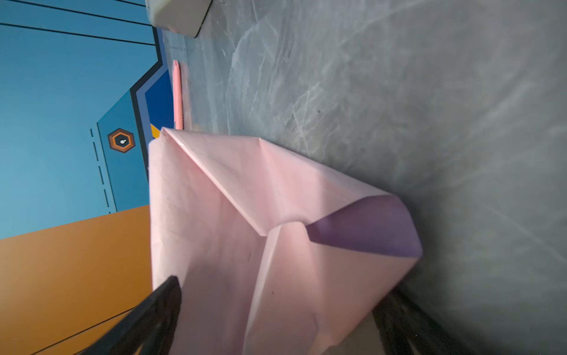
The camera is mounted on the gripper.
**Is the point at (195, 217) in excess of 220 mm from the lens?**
Nope

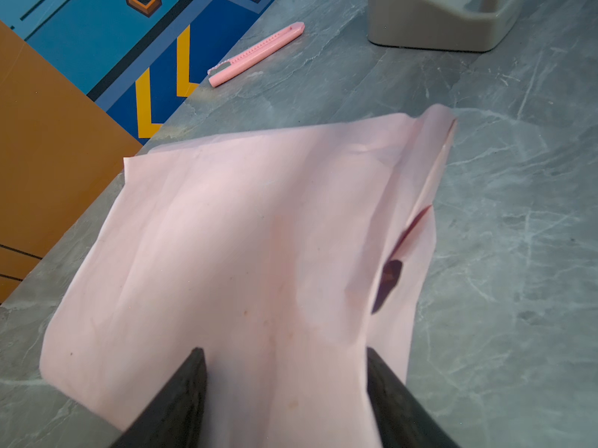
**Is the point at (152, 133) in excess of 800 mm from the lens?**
Nope

